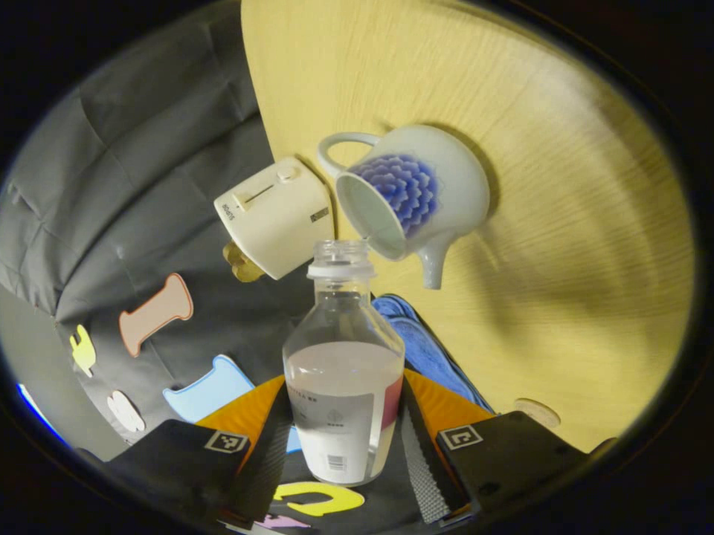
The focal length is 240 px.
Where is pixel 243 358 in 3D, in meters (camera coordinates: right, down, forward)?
(-0.260, 0.242, 0.469)

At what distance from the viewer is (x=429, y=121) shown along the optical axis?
118mm

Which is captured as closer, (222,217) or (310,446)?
(310,446)

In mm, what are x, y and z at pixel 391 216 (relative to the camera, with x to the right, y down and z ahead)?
(16, -27, 107)

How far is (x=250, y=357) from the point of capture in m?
0.472

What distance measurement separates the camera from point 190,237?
0.411 metres

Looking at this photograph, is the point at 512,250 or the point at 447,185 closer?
the point at 447,185

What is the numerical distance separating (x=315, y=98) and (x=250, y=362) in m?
0.571

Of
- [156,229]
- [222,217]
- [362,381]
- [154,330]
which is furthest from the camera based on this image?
[154,330]

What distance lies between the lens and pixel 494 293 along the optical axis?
0.611 feet

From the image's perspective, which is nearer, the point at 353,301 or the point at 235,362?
the point at 353,301

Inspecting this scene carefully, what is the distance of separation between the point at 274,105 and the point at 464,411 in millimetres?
414

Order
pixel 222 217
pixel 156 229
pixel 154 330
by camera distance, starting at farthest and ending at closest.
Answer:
pixel 154 330 > pixel 156 229 > pixel 222 217

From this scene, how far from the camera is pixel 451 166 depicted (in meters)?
0.104

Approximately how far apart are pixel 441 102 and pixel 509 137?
0.045 metres

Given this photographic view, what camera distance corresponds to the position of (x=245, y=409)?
8.6 cm

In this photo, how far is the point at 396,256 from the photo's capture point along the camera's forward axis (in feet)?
0.436

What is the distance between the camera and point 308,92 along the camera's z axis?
0.176 meters

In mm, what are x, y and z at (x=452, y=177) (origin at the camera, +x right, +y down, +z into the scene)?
(49, -52, 105)

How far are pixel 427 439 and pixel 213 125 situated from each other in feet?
2.028

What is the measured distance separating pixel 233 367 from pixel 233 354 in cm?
3.6

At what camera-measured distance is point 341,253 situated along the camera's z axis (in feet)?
0.355

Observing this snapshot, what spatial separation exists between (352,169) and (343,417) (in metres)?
0.137
